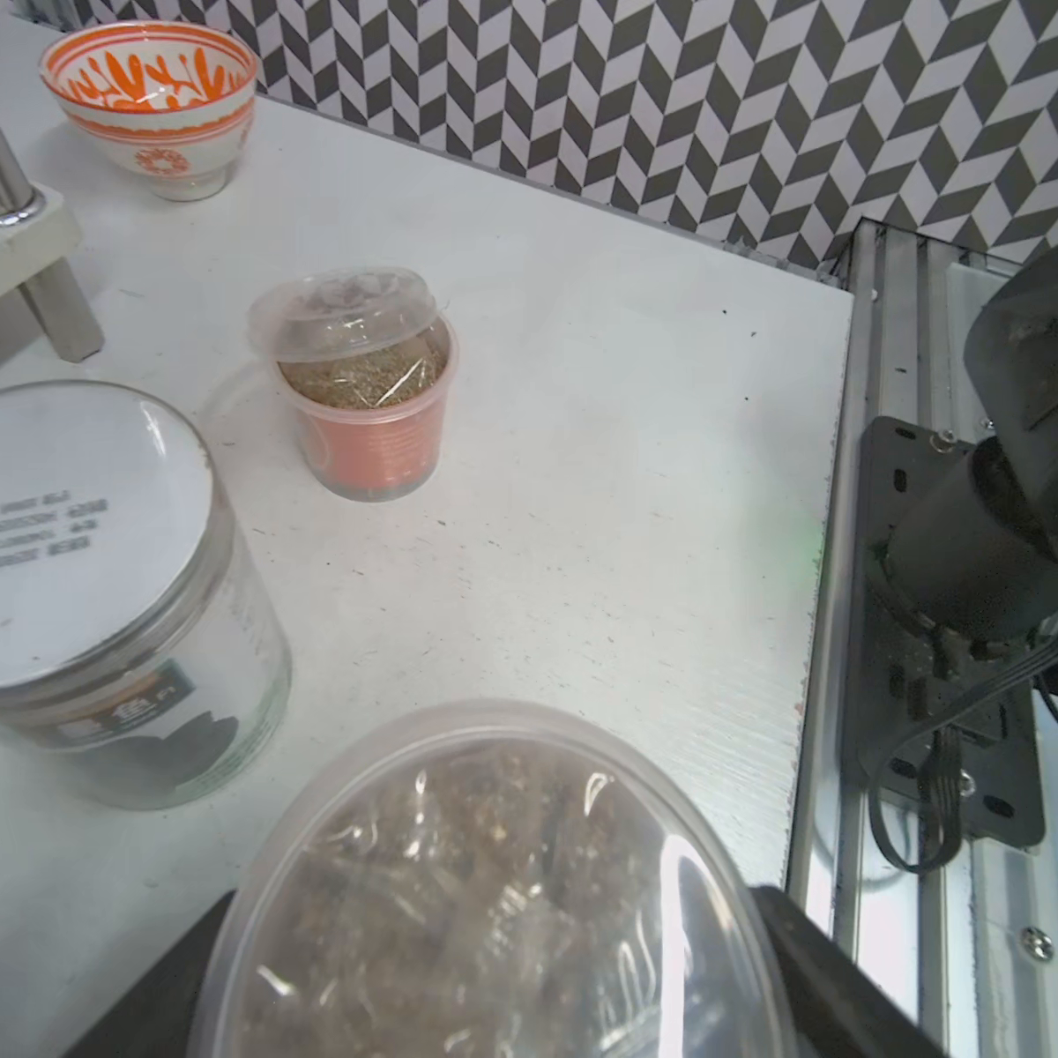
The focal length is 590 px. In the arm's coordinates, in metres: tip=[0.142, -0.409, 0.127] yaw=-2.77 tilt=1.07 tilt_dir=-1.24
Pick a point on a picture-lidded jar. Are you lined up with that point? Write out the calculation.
Picture-lidded jar: at (32, 575)
Where the gripper would land, going straight down: (445, 942)
Error right in the picture ~ -0.098 m
Error up in the picture ~ 0.061 m
Picture right, in the arm's axes = (cos(yaw), sin(yaw)) = (cos(-2.77), sin(-2.77)) = (-0.932, -0.363)
Picture up, in the arm's axes = (-sin(yaw), cos(yaw)) = (0.363, -0.932)
Move = error right * picture right + error up * picture up = -0.098 * (-0.932, -0.363) + 0.061 * (0.363, -0.932) = (0.113, -0.021) m
New position = tip + move = (0.142, -0.409) + (0.113, -0.021) = (0.255, -0.430) m
Distance to move = sqrt(0.113**2 + (-0.021)**2) = 0.115 m
Lined up (within 0.02 m)? 0.115 >= 0.02, so no
